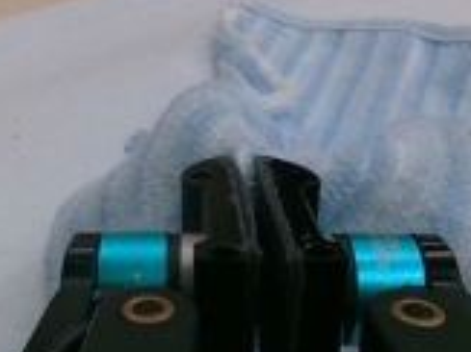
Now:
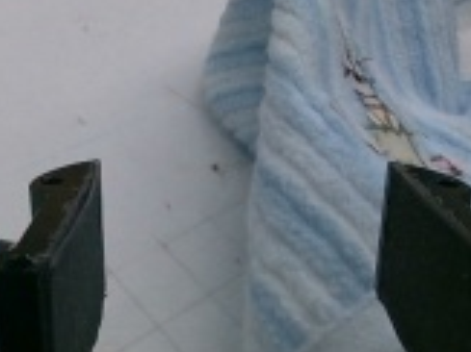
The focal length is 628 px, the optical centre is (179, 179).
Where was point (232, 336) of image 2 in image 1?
out of view
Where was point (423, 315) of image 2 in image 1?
on the gripper
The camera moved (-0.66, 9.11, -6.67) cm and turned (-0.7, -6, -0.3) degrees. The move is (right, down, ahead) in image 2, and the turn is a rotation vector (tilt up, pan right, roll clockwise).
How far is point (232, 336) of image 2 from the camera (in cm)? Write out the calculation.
Match in image 1: out of view, so can't triangulate
Estimated depth ~ 17.8 cm
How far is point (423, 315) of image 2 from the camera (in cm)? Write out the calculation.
Match in image 1: it moves with the camera, so can't triangulate
Estimated depth ~ 8.9 cm
